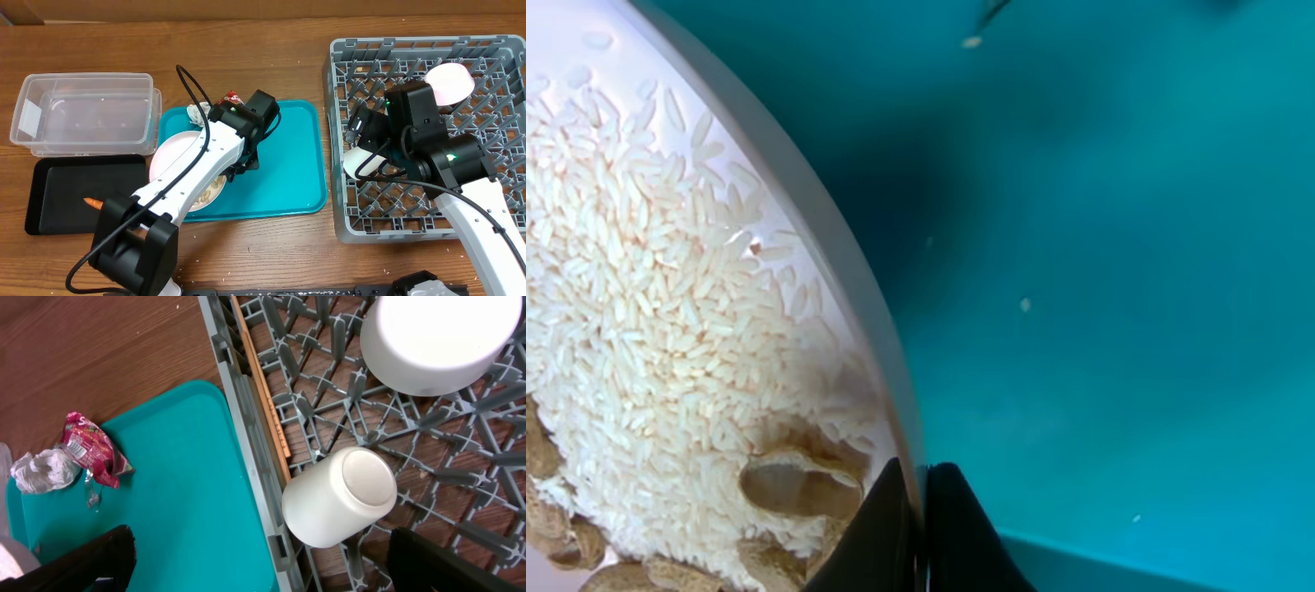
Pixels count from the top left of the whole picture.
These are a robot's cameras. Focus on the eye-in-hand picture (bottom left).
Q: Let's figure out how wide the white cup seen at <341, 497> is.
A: 5.9 cm.
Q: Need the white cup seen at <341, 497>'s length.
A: 9.3 cm.
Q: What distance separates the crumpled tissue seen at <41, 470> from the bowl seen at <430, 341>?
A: 49.7 cm.
